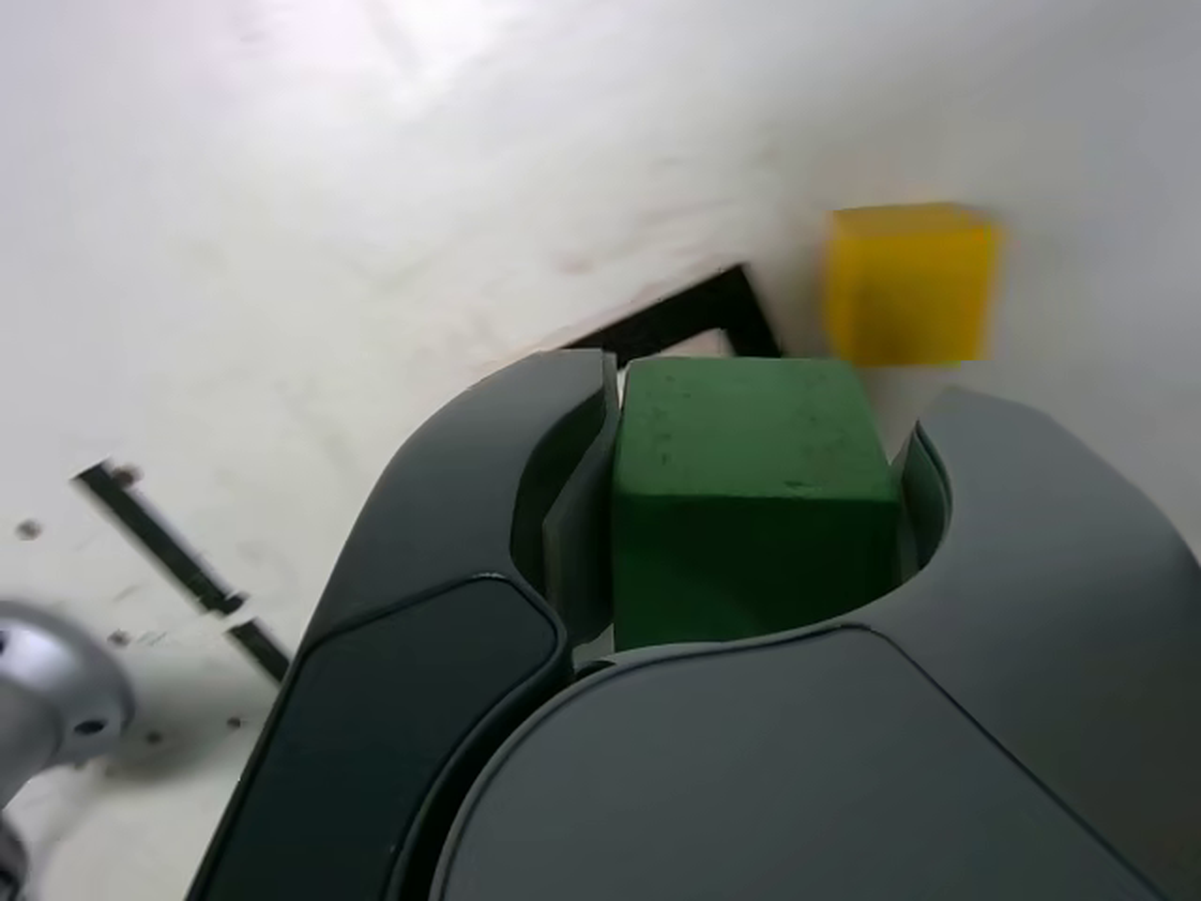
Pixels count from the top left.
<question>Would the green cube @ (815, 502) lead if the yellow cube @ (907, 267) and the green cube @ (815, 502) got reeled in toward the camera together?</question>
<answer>Yes</answer>
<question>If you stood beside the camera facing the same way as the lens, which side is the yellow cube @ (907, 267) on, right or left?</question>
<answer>Right</answer>
